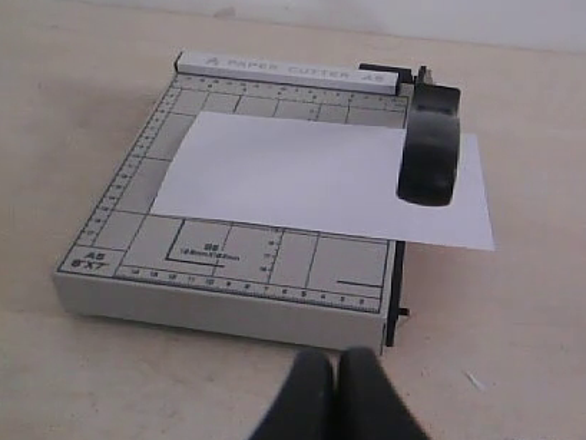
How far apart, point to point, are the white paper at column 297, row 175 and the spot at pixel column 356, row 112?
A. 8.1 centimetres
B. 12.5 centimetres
A. 8.1 centimetres
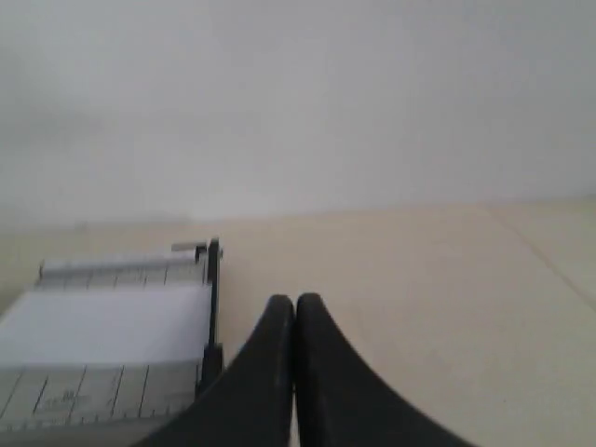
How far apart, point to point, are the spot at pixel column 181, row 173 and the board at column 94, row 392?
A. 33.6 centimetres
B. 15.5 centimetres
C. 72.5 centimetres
A. 33.6 centimetres
